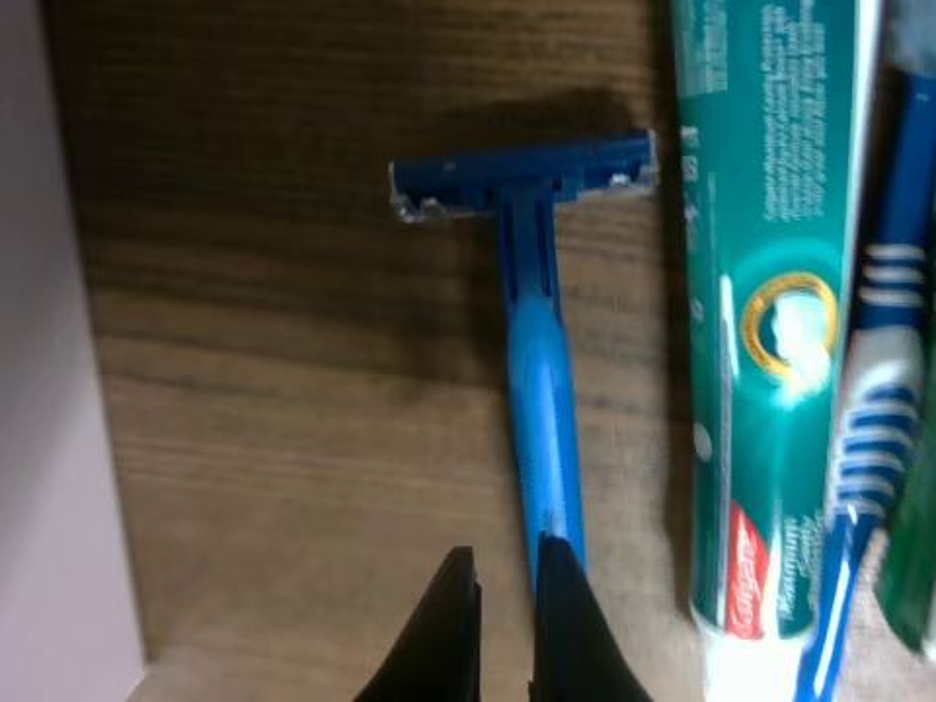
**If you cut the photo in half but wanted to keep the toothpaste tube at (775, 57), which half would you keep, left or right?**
right

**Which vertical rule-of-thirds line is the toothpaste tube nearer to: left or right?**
right

